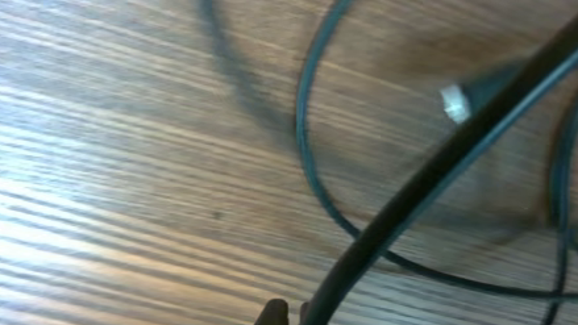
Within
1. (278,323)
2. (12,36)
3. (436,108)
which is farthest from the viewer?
(436,108)

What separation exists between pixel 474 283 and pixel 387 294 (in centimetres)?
3.8

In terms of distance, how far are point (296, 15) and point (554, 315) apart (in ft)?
0.575

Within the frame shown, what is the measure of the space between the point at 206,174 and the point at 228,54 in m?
0.042

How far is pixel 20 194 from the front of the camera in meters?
0.146

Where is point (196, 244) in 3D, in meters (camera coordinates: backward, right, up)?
(-0.159, -0.034, -0.030)

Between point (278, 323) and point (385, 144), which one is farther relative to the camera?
point (385, 144)

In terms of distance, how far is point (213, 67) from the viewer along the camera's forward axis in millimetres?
135

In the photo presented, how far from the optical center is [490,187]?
161 millimetres

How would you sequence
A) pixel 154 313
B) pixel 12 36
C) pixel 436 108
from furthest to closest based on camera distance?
pixel 154 313
pixel 436 108
pixel 12 36

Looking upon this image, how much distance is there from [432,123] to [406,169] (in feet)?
0.062

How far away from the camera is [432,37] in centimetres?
13.7

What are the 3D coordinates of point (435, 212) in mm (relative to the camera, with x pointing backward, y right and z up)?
(-163, 56, -19)

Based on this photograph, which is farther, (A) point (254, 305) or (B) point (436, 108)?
(A) point (254, 305)

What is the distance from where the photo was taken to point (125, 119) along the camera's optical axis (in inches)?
5.47

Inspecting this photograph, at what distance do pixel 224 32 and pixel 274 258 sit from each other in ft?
0.278

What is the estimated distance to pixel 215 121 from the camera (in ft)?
0.465

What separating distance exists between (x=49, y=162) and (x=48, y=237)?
3.0 centimetres

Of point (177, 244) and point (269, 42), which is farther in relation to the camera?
point (177, 244)

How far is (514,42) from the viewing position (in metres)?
0.140

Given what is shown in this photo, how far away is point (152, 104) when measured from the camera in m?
0.138

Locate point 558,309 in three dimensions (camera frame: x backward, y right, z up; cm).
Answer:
(-18.9, 12.3, -6.7)

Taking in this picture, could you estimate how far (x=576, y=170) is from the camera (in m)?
0.161
